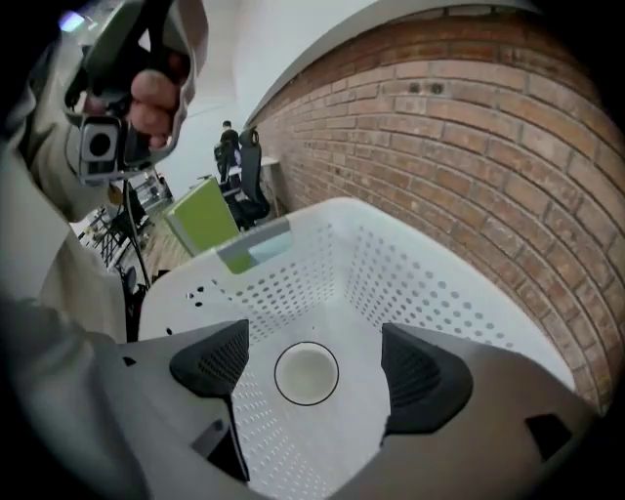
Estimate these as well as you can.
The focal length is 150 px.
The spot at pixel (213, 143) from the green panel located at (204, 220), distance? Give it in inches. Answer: 132.5 inches
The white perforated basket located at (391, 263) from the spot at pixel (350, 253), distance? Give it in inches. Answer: 2.8 inches
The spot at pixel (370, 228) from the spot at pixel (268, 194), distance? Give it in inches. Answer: 93.2 inches
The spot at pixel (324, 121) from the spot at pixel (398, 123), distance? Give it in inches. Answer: 18.7 inches
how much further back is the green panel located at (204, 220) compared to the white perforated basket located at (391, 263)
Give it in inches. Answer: 3.4 inches
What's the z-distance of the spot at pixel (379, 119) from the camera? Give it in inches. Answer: 15.5 inches
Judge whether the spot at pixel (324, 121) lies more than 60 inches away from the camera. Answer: nope
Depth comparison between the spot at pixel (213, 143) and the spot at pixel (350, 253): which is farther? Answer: the spot at pixel (213, 143)
